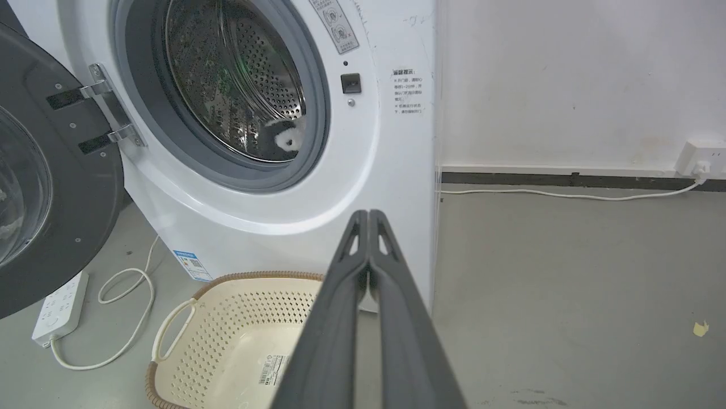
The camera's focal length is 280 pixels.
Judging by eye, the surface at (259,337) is 23.5 inches from the camera.
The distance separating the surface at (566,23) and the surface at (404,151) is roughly 24.9 inches.
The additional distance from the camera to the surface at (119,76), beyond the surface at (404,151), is 2.8 inches.
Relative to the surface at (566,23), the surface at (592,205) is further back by 5.8 inches.
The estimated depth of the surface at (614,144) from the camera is 29.3 inches.
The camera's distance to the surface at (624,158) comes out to 29.8 inches.
